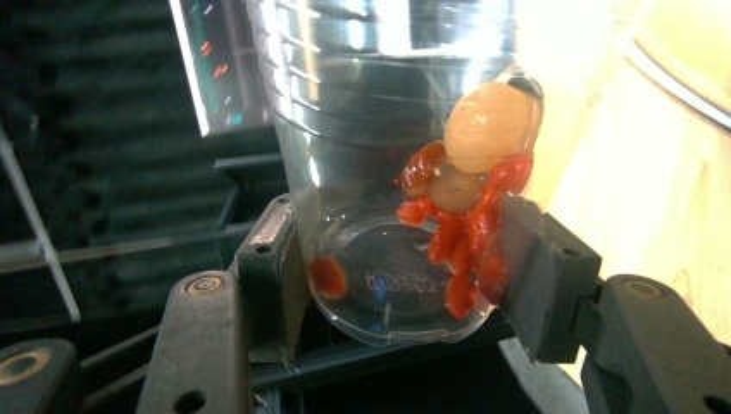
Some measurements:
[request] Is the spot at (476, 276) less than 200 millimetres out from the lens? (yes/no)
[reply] Yes
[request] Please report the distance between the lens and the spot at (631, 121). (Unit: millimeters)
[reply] Around 261 millimetres
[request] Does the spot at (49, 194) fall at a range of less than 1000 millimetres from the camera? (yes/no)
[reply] No
